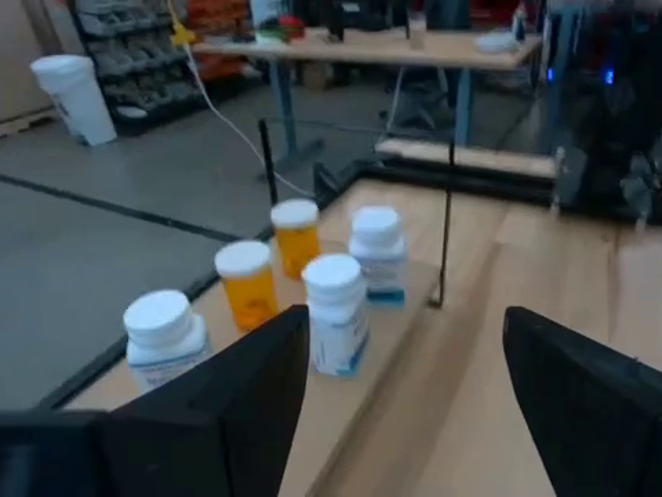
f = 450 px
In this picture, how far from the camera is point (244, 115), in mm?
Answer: approximately 4178 millimetres
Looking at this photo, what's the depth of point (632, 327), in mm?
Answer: approximately 405 millimetres
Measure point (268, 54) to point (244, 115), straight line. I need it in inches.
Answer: approximately 70.2 inches
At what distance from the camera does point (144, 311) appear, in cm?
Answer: approximately 29.5 centimetres
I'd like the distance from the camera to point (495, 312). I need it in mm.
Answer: approximately 446 millimetres
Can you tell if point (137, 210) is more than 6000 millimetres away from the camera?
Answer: no
